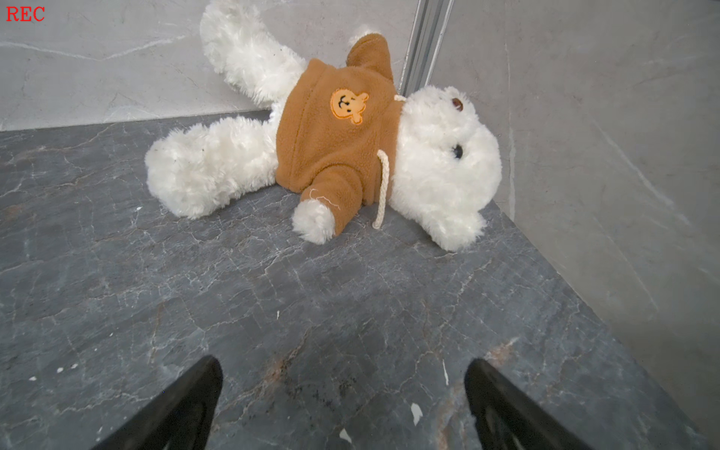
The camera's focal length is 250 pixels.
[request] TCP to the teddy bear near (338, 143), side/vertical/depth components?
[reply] 3 mm left, 50 mm up, 159 mm forward.
